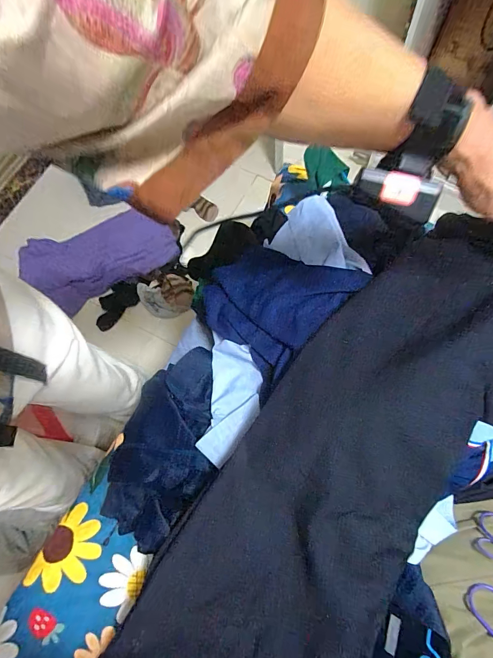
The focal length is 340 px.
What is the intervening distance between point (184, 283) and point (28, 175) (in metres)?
0.860

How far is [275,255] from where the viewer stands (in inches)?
24.02

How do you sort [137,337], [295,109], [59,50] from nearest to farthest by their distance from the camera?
[59,50] → [295,109] → [137,337]

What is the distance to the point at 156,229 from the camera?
1412 millimetres

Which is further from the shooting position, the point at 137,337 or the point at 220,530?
the point at 137,337

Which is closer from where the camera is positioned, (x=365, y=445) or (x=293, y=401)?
(x=365, y=445)

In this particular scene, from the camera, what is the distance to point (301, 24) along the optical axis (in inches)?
8.95

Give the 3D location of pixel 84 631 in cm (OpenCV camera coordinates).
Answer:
(-27.7, 51.9, 50.9)

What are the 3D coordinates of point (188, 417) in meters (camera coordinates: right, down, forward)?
(-0.098, 0.162, 0.576)

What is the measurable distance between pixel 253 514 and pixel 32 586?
418 mm

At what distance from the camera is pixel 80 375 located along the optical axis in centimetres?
62.5

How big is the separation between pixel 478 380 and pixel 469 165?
0.851 ft

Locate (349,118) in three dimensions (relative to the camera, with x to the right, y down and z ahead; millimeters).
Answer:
(73, -137, 261)

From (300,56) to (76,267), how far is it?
136.2 cm

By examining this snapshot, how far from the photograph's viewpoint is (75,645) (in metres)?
0.498

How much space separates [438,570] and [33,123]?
590mm

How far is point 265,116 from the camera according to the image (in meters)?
0.253

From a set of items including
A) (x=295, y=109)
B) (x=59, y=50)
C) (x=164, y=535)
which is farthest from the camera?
(x=164, y=535)

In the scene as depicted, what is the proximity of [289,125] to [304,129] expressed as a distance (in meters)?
0.013

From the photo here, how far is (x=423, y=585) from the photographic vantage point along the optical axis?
0.366 meters

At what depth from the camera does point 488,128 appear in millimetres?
290

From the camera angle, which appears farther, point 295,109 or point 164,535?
point 164,535

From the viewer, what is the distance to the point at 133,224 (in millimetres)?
1462
